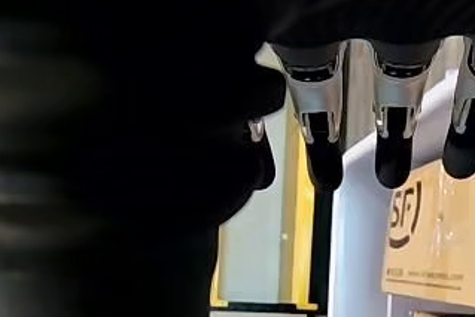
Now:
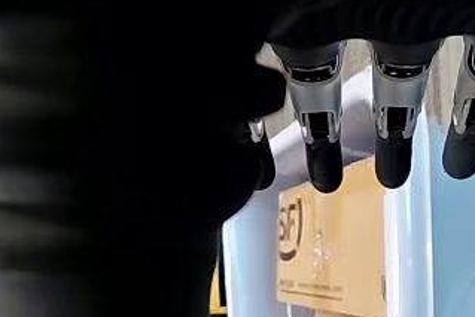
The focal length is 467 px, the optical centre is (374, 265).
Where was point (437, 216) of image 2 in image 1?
out of view
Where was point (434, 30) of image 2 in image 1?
on the gripper
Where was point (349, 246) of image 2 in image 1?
out of view
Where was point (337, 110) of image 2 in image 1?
on the gripper
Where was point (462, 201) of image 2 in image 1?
out of view
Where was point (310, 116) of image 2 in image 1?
on the gripper
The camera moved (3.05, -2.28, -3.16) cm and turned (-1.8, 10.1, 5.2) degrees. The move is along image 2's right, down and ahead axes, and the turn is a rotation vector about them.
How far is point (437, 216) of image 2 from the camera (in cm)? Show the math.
Match in image 1: out of view, so can't triangulate
Estimated depth ≈ 26.7 cm
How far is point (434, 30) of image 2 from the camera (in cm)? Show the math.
Match in image 1: it moves with the camera, so can't triangulate
Estimated depth ≈ 8.1 cm
